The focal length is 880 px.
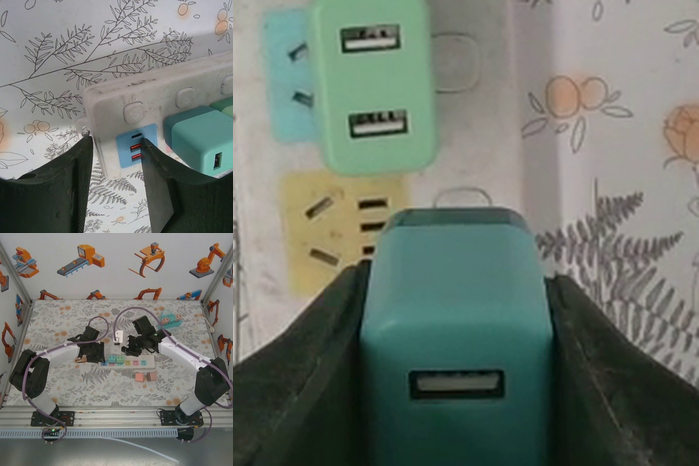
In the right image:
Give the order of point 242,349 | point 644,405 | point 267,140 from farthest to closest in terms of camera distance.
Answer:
1. point 242,349
2. point 267,140
3. point 644,405

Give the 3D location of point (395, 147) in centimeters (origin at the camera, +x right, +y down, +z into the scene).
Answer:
(-1.5, -1.9, 18.7)

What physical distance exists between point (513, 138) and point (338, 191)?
4.9 centimetres

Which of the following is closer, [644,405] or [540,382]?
[644,405]

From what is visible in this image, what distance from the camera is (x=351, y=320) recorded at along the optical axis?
0.386 feet

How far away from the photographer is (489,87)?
233mm

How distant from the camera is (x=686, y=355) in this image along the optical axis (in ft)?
0.970

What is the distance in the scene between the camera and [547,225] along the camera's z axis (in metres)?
0.277

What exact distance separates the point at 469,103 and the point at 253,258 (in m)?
0.071

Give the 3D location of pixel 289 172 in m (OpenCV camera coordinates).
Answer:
(-0.046, -0.016, 0.229)

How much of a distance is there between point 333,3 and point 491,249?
0.074 metres

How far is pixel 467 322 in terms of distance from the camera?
0.115 m

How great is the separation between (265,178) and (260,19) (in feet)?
0.135

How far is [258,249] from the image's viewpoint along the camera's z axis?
23.2 cm

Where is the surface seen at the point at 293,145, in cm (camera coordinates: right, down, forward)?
(-4.5, -2.3, 22.8)

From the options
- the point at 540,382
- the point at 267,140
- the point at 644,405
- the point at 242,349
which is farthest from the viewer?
the point at 242,349

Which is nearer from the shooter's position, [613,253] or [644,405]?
[644,405]

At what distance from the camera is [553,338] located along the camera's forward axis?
0.374 feet

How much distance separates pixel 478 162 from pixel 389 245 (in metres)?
0.101

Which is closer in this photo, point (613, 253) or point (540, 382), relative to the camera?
point (540, 382)

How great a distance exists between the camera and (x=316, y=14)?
0.178 m

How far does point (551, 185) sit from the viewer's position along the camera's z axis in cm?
27.4

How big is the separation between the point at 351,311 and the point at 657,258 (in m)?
0.182
